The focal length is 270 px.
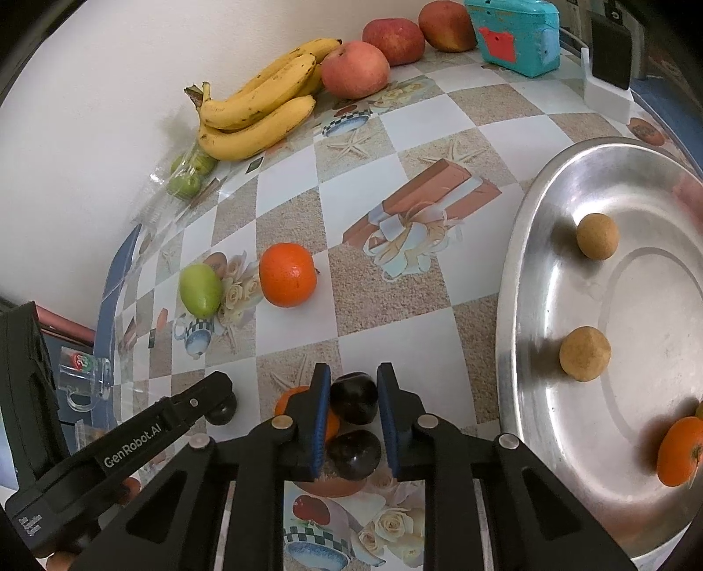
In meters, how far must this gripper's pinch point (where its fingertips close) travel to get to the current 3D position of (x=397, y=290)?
0.053

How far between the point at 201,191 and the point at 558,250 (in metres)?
0.402

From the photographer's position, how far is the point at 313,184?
0.204 meters

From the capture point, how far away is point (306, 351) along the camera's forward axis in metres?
0.163

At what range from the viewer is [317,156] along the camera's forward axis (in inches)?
8.46

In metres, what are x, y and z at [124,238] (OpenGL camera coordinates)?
(-0.592, 0.168, -0.507)

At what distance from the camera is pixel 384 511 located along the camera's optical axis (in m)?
0.111

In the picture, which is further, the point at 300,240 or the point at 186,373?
the point at 186,373

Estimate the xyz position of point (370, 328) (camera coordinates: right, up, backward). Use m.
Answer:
(0.011, -0.015, -0.149)

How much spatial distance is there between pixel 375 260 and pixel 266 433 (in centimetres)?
11.7

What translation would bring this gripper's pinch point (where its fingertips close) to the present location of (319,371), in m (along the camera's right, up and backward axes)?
(-0.014, 0.007, 0.018)

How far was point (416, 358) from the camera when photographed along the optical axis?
0.133m

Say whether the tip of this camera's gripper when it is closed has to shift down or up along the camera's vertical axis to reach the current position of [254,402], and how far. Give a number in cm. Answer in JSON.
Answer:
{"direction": "down", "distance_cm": 3.3}

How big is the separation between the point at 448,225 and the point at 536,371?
0.093 metres

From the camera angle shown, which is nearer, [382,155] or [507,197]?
[507,197]

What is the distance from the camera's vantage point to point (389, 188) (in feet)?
0.559

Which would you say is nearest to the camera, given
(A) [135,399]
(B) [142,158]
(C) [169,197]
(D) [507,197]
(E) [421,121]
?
(D) [507,197]

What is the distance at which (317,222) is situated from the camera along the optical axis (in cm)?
18.9

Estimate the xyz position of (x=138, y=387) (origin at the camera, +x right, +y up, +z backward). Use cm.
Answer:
(-27.9, -11.2, -26.1)

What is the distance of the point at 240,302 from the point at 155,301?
182mm

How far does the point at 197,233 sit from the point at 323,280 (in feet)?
0.665

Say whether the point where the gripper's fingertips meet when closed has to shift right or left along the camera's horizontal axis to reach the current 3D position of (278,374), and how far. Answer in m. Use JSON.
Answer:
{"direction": "left", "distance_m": 0.048}

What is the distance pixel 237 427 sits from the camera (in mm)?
170

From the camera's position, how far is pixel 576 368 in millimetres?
82

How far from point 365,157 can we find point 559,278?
161 millimetres

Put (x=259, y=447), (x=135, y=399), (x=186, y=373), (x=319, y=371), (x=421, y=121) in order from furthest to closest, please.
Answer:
(x=135, y=399)
(x=186, y=373)
(x=421, y=121)
(x=319, y=371)
(x=259, y=447)
